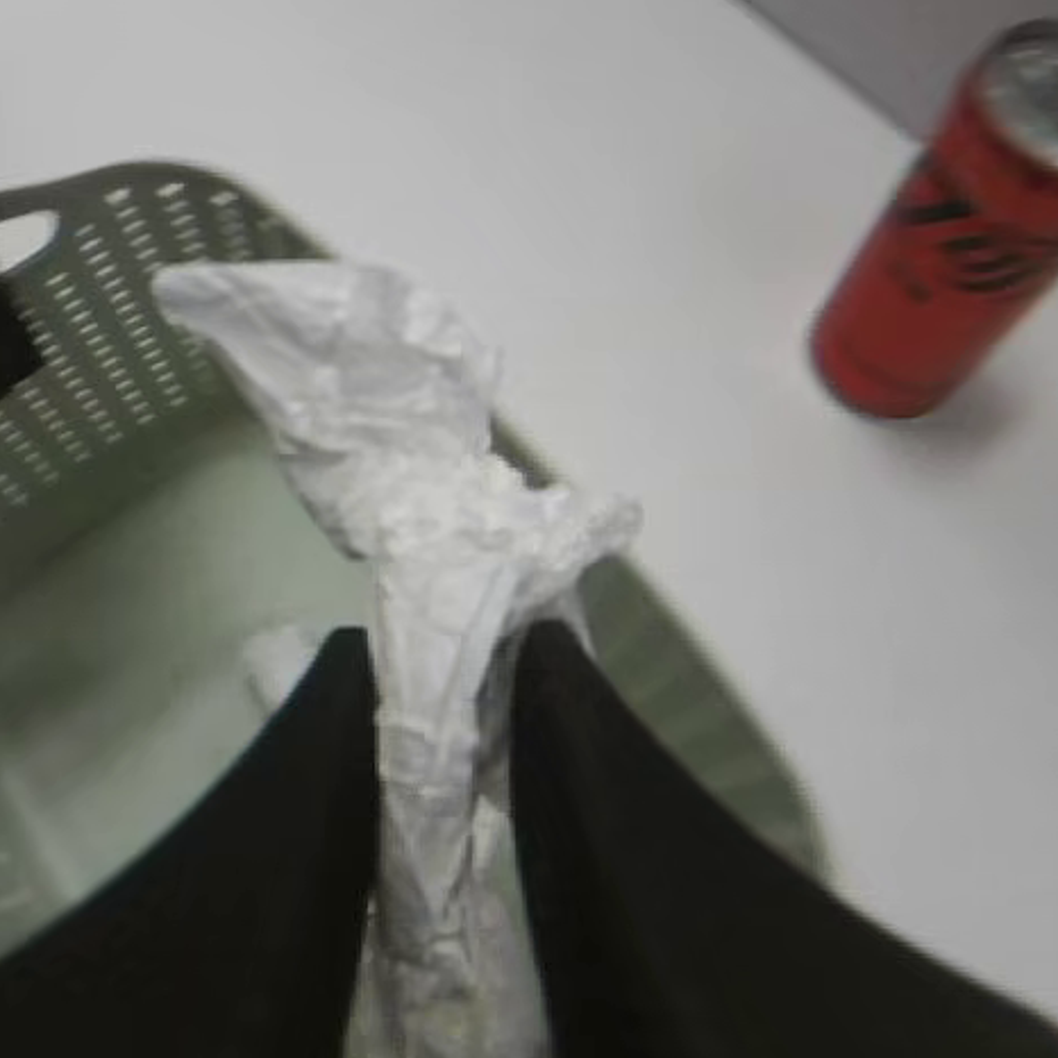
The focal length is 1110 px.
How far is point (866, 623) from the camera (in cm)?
37.2
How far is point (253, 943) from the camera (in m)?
0.07
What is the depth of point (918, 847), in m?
0.34
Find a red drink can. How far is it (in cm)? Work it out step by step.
Pixel: (972, 219)
Edge pixels: (924, 150), (1056, 282)
Apparent span = √((1056 - 924)² + (282 - 150)²) = 187 px
Real span ≈ 5.4 cm
Distance from the camera = focal length · real span / apparent span = 1110 · 5.4 / 187 = 32.1 cm
